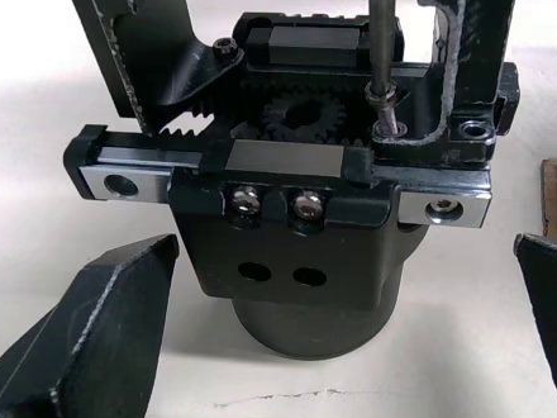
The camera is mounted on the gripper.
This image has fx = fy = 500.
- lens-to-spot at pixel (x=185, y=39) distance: 101 mm
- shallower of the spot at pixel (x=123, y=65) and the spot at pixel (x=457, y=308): The spot at pixel (x=123, y=65)
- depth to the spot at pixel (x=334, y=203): 77 mm
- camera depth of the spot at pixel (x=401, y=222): 85 mm
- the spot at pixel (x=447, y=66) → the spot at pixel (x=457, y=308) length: 76 mm
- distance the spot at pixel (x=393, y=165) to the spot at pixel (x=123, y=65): 47 mm
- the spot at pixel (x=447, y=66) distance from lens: 72 mm
